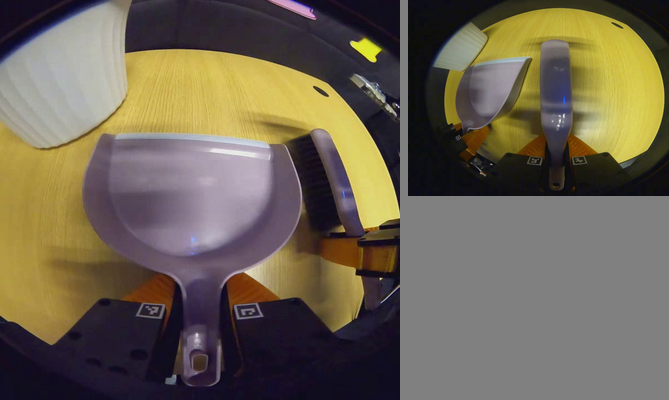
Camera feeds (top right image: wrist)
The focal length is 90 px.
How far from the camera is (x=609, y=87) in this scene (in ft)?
0.37

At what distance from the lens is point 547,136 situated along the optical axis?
89 mm

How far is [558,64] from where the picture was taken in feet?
0.28

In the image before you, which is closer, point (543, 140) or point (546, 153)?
point (546, 153)

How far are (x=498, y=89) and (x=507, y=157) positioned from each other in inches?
5.34

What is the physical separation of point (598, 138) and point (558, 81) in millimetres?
143

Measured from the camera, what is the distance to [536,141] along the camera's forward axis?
105 mm

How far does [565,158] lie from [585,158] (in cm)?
2.1

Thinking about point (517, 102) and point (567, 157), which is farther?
point (517, 102)

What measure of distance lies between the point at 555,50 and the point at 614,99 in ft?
0.45

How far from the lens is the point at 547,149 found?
8.9 cm

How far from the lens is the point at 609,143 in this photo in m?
0.11

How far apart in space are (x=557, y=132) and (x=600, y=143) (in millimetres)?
119

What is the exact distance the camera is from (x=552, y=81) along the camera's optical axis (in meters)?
0.09

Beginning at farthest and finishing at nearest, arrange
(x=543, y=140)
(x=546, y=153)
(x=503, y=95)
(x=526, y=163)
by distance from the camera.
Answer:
(x=503, y=95), (x=543, y=140), (x=546, y=153), (x=526, y=163)

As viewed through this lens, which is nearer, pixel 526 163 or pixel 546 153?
pixel 526 163

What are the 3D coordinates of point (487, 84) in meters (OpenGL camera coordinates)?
(-0.114, 0.034, -0.166)

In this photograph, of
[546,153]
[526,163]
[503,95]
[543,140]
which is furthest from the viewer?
[503,95]

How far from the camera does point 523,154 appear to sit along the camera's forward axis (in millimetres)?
76

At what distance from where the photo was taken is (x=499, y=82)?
160mm

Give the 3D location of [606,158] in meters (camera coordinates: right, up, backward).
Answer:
(0.056, -0.063, -0.041)

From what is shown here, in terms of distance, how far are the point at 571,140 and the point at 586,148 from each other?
2.6cm

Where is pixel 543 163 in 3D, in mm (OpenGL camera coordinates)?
(1, -66, -58)
